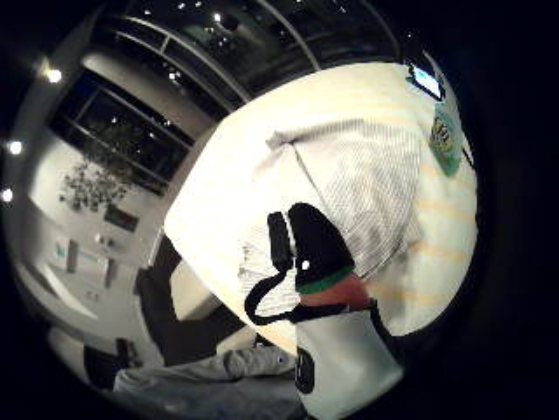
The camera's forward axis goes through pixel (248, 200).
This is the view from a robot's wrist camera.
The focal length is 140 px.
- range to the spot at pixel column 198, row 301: 27.5 inches
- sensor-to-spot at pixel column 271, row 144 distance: 11.4 inches
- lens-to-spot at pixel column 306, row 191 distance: 7.8 inches
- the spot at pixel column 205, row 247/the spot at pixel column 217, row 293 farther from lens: The spot at pixel column 205, row 247
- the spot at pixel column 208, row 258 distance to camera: 13.8 inches
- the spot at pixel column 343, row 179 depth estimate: 7.2 inches
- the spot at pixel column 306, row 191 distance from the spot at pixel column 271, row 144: 6.0 inches
